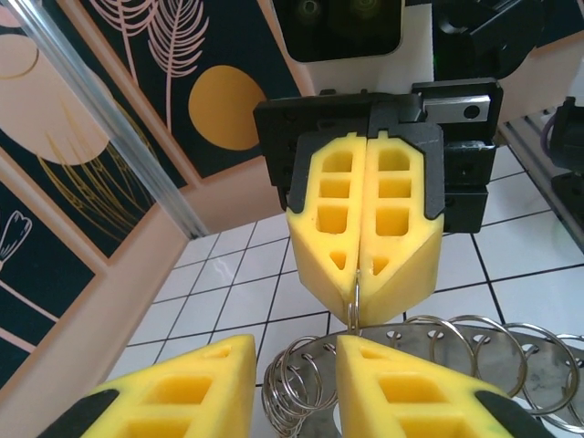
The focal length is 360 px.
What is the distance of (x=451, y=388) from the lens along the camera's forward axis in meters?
0.065

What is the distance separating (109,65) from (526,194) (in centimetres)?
79.3

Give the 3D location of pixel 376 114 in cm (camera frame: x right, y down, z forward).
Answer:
(3.3, -4.1, 13.8)

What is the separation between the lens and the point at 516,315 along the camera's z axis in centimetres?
37.0

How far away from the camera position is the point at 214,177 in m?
0.855

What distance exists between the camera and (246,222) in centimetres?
90.8

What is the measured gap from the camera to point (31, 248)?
590 mm

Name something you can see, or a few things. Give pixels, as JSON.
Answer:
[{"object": "clear post", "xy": [119, 128]}, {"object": "plate", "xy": [511, 365]}]

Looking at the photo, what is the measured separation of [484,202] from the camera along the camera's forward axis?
16.0 centimetres

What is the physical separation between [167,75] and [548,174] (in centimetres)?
69.4

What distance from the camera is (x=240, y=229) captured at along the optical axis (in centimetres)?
80.7

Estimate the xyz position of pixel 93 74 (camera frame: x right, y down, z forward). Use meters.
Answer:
(-0.414, -0.309, 0.753)

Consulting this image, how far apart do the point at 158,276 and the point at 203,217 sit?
197 mm

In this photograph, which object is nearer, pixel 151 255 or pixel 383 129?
pixel 383 129

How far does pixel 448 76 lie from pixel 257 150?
1.969 ft

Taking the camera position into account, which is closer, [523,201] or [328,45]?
[328,45]

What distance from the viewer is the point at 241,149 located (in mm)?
800

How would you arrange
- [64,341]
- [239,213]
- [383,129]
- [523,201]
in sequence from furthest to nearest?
[239,213], [64,341], [523,201], [383,129]
